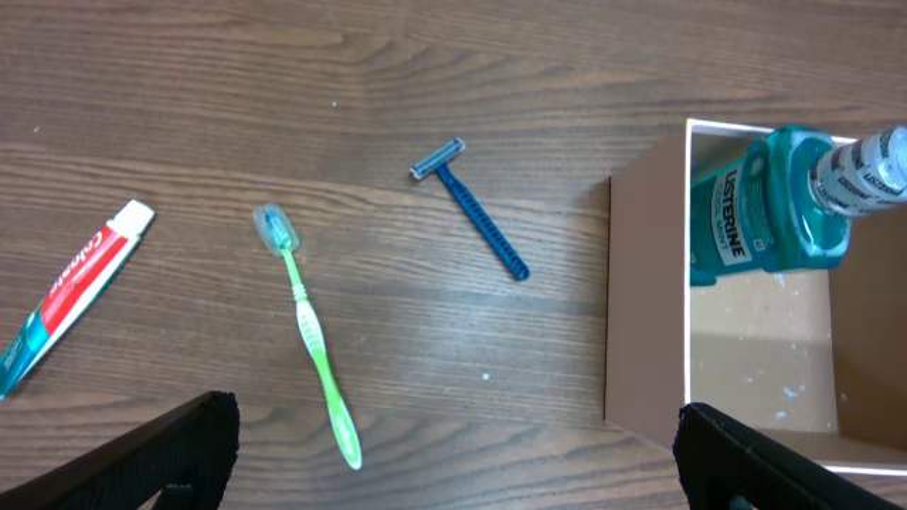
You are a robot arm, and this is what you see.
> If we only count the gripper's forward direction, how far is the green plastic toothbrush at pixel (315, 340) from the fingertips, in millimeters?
approx. 180 mm
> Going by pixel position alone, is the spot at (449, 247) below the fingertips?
no
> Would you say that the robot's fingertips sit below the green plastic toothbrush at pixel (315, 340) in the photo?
yes
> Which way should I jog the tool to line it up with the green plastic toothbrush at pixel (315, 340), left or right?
left
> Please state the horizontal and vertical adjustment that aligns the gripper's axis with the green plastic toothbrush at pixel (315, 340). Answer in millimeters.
left: 93 mm, then down: 114 mm
